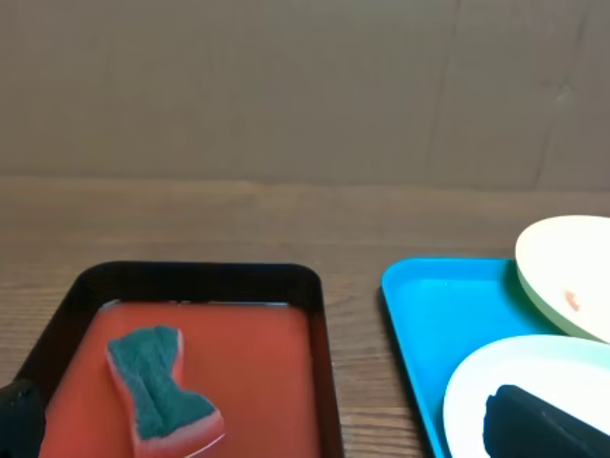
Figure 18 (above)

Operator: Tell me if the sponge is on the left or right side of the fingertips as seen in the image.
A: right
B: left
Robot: B
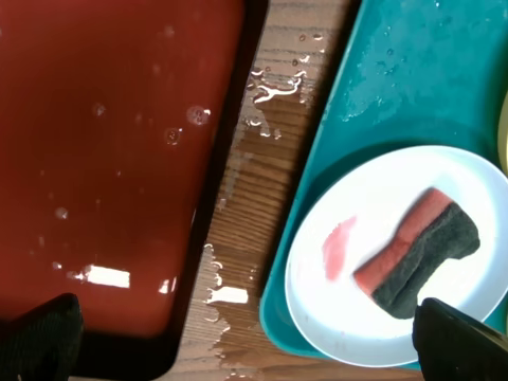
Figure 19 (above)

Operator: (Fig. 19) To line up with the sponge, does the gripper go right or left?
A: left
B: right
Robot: B
